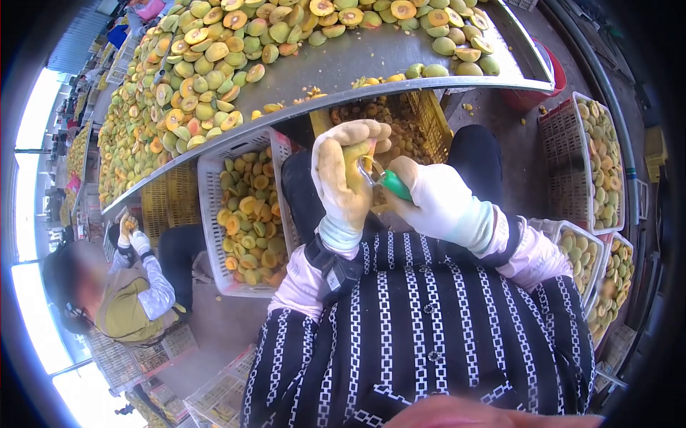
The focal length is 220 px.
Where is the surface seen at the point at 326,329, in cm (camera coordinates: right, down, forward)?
(-1.6, 13.3, 22.8)

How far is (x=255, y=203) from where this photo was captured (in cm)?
69.8

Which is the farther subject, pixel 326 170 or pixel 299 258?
pixel 299 258

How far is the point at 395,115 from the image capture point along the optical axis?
0.783 m

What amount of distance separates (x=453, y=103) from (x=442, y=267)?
48.1 centimetres

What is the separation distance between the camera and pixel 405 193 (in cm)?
21.4

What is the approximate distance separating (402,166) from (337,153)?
6.5cm

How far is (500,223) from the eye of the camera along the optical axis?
19.4cm

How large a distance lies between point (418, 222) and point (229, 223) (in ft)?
2.218

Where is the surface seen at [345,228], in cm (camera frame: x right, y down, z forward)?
(0.6, 1.6, 26.3)

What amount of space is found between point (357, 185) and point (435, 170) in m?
0.083

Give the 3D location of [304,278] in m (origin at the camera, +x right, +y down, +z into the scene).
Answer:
(-0.048, 0.085, 0.283)

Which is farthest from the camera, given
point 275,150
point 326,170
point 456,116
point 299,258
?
point 456,116

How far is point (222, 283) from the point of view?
72.0 cm

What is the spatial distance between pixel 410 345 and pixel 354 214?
0.503 feet

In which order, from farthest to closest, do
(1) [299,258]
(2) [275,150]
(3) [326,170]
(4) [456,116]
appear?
(4) [456,116] > (2) [275,150] > (1) [299,258] > (3) [326,170]

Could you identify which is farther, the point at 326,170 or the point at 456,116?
the point at 456,116

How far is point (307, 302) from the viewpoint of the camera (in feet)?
0.953

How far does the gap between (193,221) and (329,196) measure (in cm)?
108.0

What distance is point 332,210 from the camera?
239 mm

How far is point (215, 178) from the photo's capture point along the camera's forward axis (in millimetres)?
776

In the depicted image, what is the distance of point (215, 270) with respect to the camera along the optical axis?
70.7 centimetres
